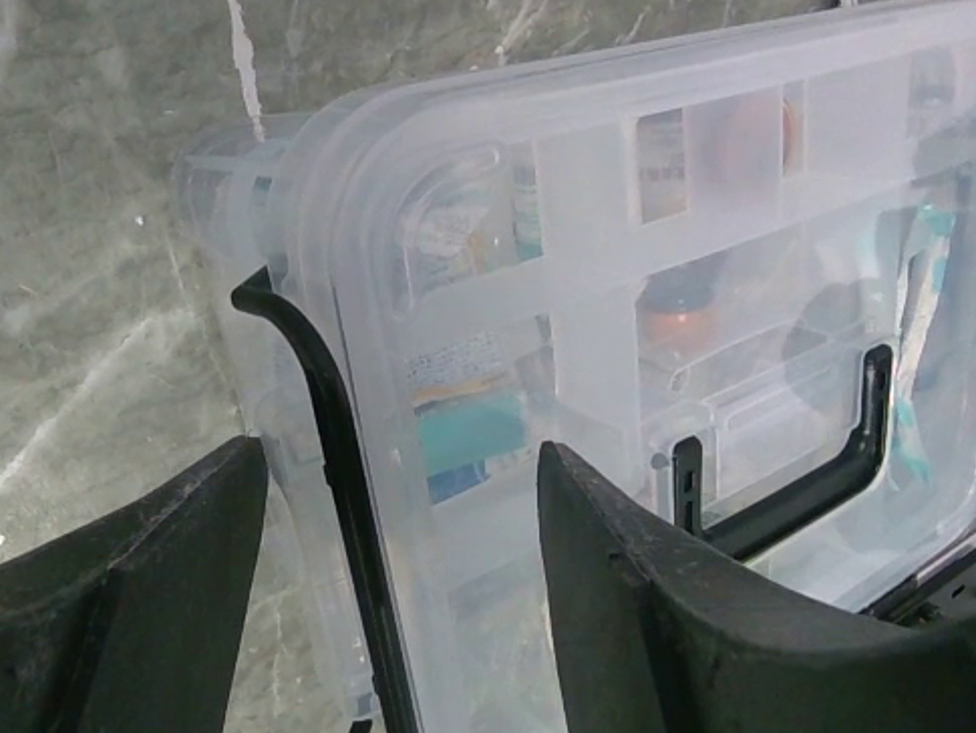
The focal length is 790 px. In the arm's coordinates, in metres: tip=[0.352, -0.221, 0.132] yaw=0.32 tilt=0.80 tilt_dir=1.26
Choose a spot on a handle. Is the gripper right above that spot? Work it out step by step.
Handle: at (397, 699)
Going straight down, the gripper lands at: (439, 461)
Gap right in the picture ≈ -0.013 m
Gap up in the picture ≈ -0.043 m
Picture right, in the arm's axes = (cos(yaw), sin(yaw)) = (cos(0.32), sin(0.32)) = (0.949, 0.315)
Picture up, in the arm's axes = (-sin(yaw), cos(yaw)) = (-0.315, 0.949)
Move = gap right · picture right + gap up · picture up = -0.013 · (0.949, 0.315) + (-0.043) · (-0.315, 0.949) = (0.001, -0.045) m
Goal = tip + move = (0.352, -0.221) + (0.001, -0.045) = (0.353, -0.266) m
Distance to move = √(0.001² + (-0.045)²) = 0.045 m
Lined up (within 0.02 m)? 0.045 ≥ 0.02, so no
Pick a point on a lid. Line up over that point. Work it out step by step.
Lid: at (727, 250)
Going straight down, the gripper lands at: (439, 461)
Gap right in the picture ≈ 0.065 m
Gap up in the picture ≈ 0.036 m
Picture right, in the arm's axes = (cos(yaw), sin(yaw)) = (cos(0.32), sin(0.32)) = (0.949, 0.315)
Picture up, in the arm's axes = (-sin(yaw), cos(yaw)) = (-0.315, 0.949)
Move = gap right · picture right + gap up · picture up = 0.065 · (0.949, 0.315) + 0.036 · (-0.315, 0.949) = (0.050, 0.055) m
Goal = tip + move = (0.352, -0.221) + (0.050, 0.055) = (0.402, -0.166) m
Distance to move = √(0.050² + 0.055²) = 0.074 m
Lined up before moving (within 0.02 m)? 0.074 ≥ 0.02, so no
